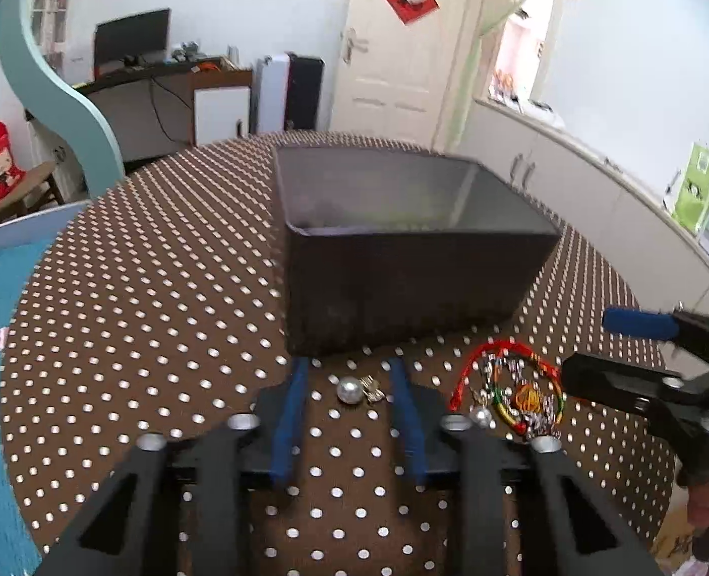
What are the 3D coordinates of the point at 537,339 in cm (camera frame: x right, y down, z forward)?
(12.0, 3.4, 17.5)

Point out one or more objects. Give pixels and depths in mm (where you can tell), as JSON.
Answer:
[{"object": "pearl earring", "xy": [356, 390], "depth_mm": 127}, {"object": "grey metal box", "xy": [414, 244], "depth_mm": 112}, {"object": "teal arch", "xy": [61, 93]}, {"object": "polka-dot table", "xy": [147, 325], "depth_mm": 137}]

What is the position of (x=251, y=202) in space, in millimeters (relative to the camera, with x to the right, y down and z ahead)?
(-85, -71, 240)

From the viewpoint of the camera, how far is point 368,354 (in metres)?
0.15

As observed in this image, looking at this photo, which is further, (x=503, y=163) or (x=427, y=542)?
(x=503, y=163)

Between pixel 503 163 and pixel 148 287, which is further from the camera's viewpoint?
pixel 503 163

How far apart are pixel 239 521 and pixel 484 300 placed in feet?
0.49

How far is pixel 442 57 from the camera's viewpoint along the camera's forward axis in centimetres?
172.2

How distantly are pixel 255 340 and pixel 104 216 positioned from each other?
195mm

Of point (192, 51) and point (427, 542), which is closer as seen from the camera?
point (427, 542)

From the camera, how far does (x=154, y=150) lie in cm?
167.3

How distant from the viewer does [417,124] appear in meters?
2.08

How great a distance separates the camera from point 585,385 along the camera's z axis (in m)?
0.10

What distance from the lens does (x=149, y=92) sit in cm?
137.9

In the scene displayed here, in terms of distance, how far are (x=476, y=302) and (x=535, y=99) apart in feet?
5.72

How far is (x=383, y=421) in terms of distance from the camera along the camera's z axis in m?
0.12

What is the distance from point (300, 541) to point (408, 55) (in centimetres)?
236.1

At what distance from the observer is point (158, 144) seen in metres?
1.66
